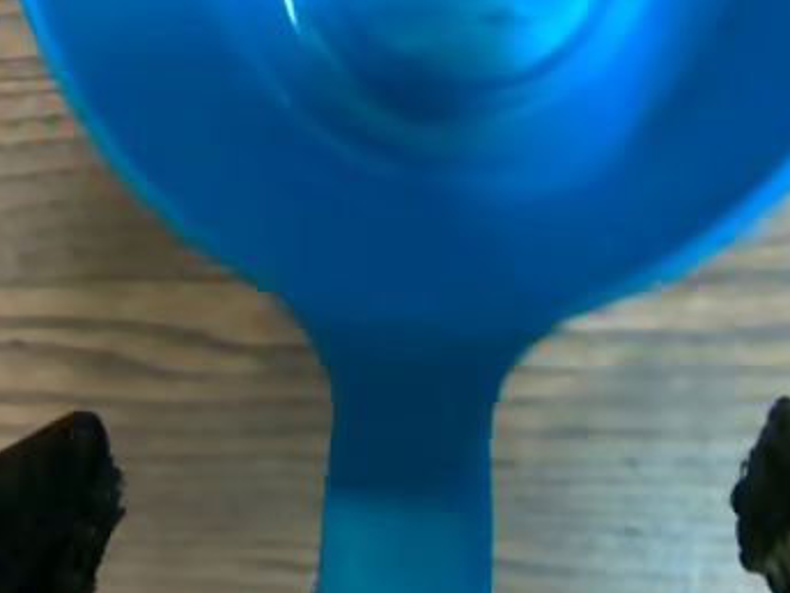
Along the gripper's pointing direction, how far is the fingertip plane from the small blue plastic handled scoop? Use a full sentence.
The forward distance from the fingertips along the gripper's axis to the small blue plastic handled scoop is 4.8 cm.

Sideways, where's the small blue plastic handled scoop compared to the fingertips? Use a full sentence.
The left-right offset of the small blue plastic handled scoop with respect to the end effector is 0.5 cm right.

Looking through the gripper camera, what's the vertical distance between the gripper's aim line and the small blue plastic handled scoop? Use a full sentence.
The end-effector-frame vertical offset from the gripper line to the small blue plastic handled scoop comes out to 4.4 cm up.

